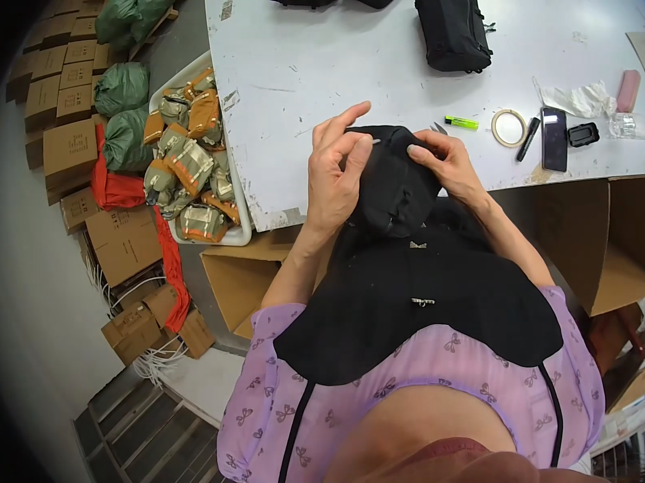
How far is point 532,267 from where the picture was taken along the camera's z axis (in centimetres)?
26.0

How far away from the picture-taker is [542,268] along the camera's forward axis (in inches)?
10.32

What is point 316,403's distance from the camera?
0.166 metres

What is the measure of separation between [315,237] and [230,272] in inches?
44.55

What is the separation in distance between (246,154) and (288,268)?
1.875ft

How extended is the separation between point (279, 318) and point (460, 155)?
12.69 inches

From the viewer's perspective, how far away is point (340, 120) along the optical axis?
0.828 ft

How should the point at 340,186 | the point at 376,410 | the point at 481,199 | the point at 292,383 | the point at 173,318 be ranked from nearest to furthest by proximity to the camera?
the point at 376,410 < the point at 292,383 < the point at 340,186 < the point at 481,199 < the point at 173,318

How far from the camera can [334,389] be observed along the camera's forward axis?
6.63 inches

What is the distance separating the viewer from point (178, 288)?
2838 mm

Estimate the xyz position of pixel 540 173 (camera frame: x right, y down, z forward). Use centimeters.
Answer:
(52.7, -16.9, 41.3)

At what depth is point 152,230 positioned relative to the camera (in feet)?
8.606

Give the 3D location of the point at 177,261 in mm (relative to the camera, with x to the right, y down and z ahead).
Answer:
(-1784, 249, 2646)

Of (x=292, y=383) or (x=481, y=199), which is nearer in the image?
(x=292, y=383)

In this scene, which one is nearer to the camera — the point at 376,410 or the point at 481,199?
the point at 376,410

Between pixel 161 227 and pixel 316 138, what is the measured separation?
10.105ft

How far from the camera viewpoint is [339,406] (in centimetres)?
15.7

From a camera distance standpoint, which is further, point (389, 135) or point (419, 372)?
point (389, 135)

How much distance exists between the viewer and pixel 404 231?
323 mm

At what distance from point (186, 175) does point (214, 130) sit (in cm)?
20.1

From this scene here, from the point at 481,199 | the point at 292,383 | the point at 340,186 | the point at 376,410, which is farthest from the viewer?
the point at 481,199

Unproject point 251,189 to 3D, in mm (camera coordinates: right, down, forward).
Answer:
(-238, -171, 795)

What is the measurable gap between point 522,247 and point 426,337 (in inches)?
9.03
